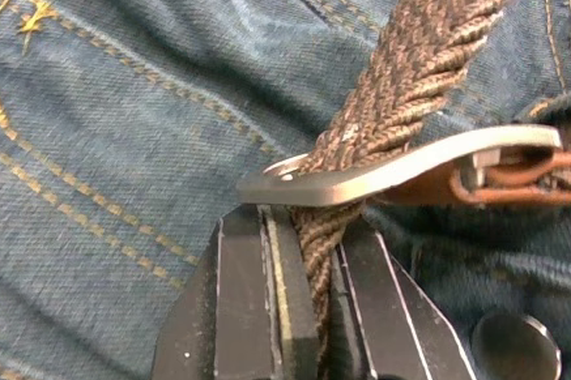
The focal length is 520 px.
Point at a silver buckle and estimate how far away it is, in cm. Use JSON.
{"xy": [481, 148], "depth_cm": 6.6}
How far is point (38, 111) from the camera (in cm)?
11.1
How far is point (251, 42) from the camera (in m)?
0.126
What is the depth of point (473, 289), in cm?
9.0
